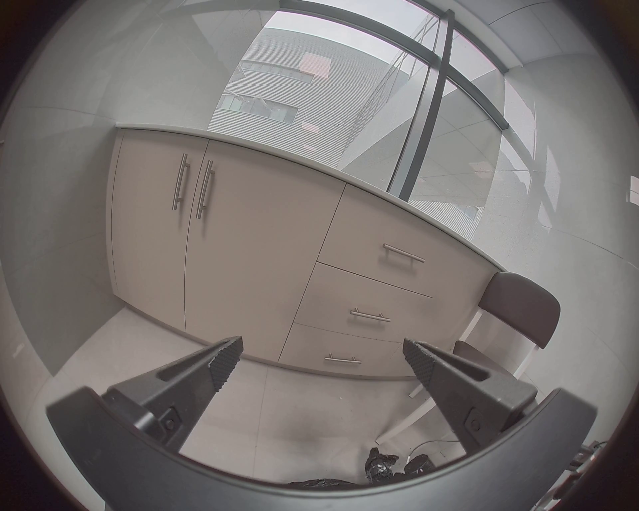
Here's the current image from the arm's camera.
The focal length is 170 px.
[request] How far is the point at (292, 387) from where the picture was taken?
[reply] 0.61 m
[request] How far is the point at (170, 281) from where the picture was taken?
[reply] 0.45 m
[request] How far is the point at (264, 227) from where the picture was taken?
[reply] 0.42 m
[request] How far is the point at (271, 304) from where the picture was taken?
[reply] 0.50 m
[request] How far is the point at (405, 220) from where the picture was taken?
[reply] 0.45 m
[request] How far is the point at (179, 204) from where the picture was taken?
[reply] 0.38 m
